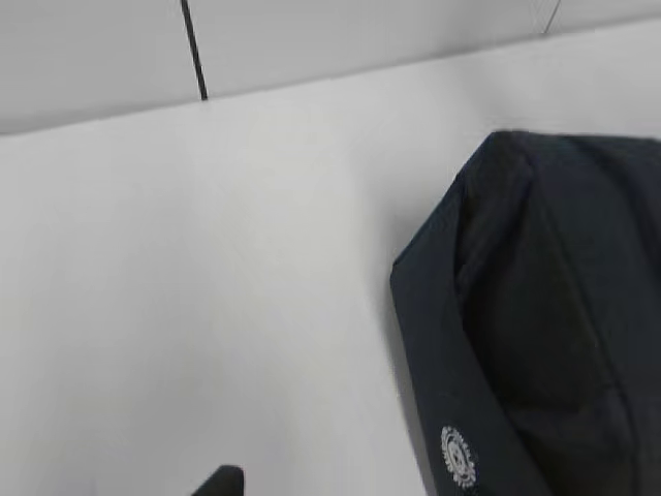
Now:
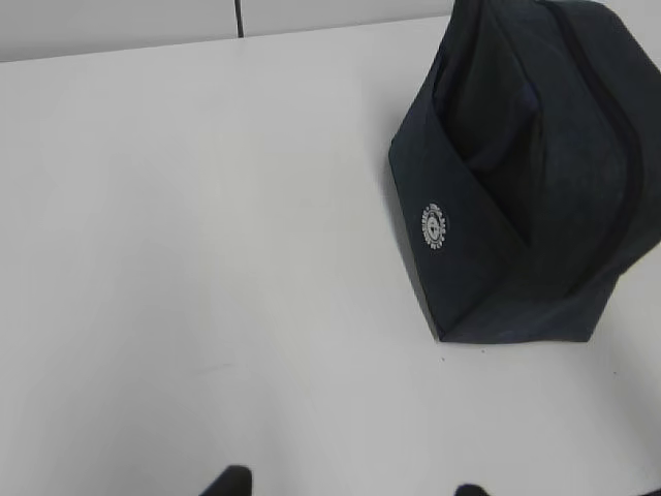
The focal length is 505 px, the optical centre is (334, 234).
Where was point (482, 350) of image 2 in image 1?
out of view
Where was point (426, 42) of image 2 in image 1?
[391, 154]
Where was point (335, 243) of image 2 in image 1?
[301, 461]
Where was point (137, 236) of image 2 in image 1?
[69, 477]
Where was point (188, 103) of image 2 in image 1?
[115, 273]
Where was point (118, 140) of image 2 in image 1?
[34, 338]
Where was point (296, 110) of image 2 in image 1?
[246, 269]
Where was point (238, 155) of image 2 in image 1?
[180, 344]
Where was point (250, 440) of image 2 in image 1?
out of view
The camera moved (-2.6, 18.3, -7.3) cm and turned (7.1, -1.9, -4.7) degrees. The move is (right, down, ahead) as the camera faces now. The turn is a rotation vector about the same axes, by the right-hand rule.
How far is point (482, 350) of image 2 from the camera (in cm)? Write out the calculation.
Same point in image 1: out of view, so can't triangulate
Estimated depth ≈ 35.5 cm
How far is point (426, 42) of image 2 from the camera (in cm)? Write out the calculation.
Same point in image 1: (391, 154)
Lens distortion: small
Corrected for the turn = (391, 154) rotated by (-7.1, 1.9, 4.7) degrees = (411, 223)
Disparity in y = 223 - 42 = 181 px
Pixels from centre = 223 - 234 = -11 px
Depth = (focal length * move down - pixels from centre * move ahead) / disparity = (505 * 18.3 - (-11) * (-7.3)) / 181 = (9241.5 - 80.3) / 181 = 9161.2 / 181 = 50.6 cm
